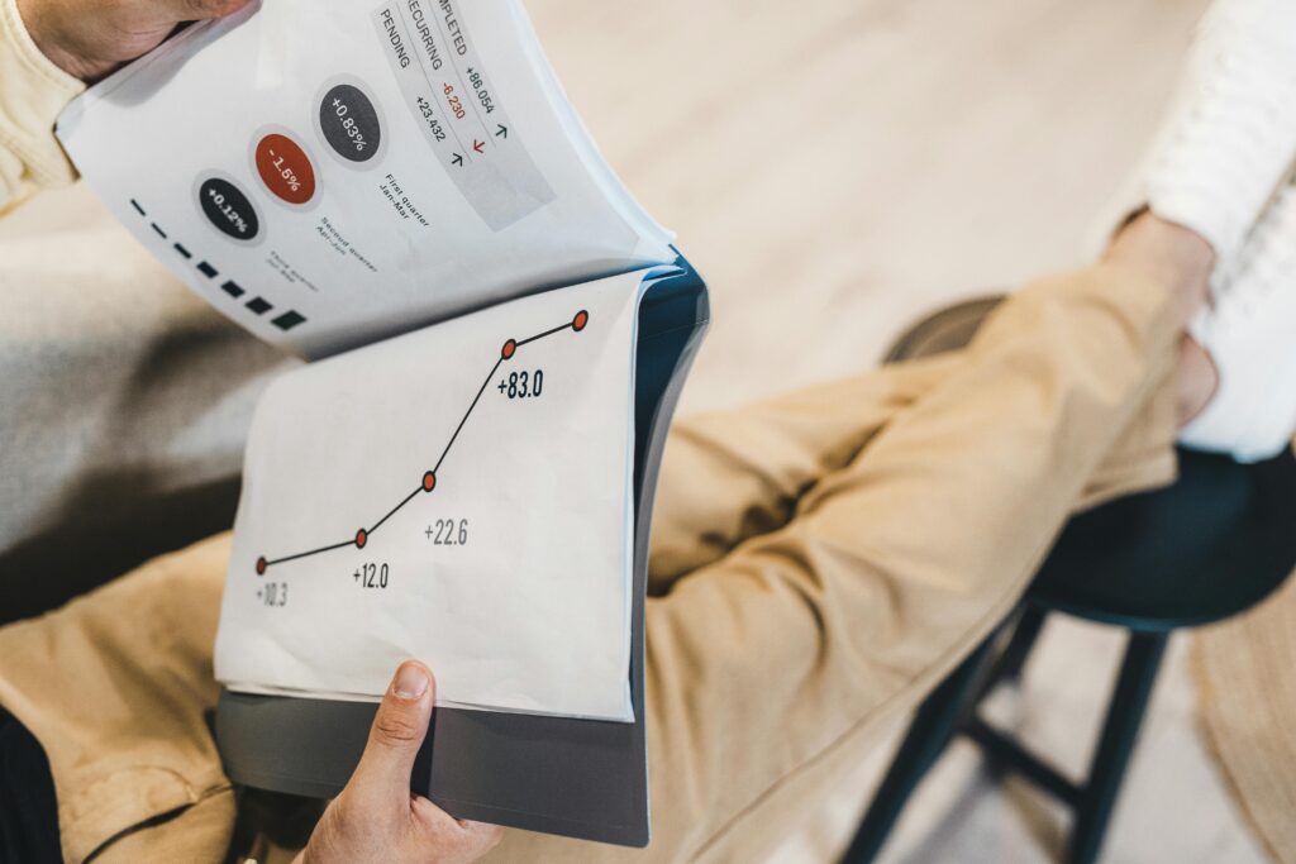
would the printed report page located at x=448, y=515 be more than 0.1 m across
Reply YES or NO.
YES.
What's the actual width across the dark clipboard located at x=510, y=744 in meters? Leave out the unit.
0.203
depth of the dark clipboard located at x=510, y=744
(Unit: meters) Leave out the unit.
0.580
